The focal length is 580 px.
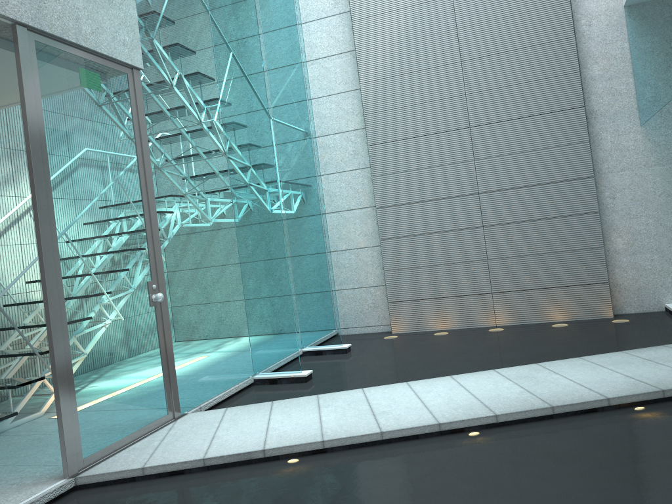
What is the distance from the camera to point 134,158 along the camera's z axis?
130 inches

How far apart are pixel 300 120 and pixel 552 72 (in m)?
2.29

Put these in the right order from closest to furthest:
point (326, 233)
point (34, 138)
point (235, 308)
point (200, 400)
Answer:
point (34, 138)
point (200, 400)
point (235, 308)
point (326, 233)

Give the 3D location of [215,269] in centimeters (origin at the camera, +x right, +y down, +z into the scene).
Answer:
(-82, 26, 396)

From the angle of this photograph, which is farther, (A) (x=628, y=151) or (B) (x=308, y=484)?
(A) (x=628, y=151)

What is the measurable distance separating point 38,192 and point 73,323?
24.5 inches

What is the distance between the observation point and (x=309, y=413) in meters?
3.10

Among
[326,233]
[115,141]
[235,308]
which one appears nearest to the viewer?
[115,141]

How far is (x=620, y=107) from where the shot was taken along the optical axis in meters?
5.18

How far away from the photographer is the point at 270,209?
13.8ft

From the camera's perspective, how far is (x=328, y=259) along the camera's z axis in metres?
5.07

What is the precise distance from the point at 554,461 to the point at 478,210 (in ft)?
11.1

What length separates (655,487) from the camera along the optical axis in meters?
1.94

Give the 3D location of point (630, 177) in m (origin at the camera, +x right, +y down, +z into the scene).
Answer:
(2.62, -0.48, 5.16)

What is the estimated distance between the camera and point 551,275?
205 inches

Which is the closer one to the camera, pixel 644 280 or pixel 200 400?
pixel 200 400

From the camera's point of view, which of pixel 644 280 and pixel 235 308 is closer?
pixel 235 308

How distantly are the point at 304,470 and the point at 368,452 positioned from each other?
30cm

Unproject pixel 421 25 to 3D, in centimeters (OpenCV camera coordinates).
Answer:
(81, -196, 553)

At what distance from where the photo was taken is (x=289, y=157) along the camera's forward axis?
5169mm

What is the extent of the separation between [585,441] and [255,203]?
2671mm

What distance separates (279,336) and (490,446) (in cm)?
204

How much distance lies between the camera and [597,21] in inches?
206
